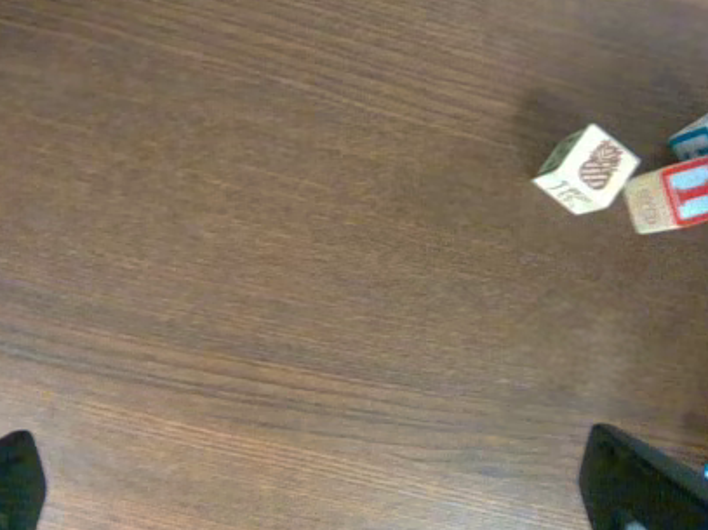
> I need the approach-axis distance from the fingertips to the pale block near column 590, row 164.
19.4 centimeters
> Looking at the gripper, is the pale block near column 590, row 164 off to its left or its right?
Right
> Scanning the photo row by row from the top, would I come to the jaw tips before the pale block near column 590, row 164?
No
